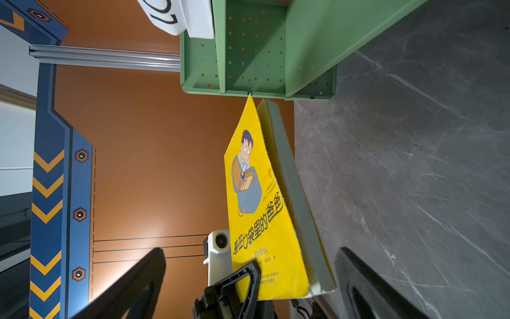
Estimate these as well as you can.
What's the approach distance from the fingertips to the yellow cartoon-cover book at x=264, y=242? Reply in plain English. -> Around 70 mm to go.
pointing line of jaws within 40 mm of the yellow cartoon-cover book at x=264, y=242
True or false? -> False.
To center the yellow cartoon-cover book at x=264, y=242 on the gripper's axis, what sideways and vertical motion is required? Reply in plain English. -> It's 19 mm to the right and 76 mm down in the gripper's frame.
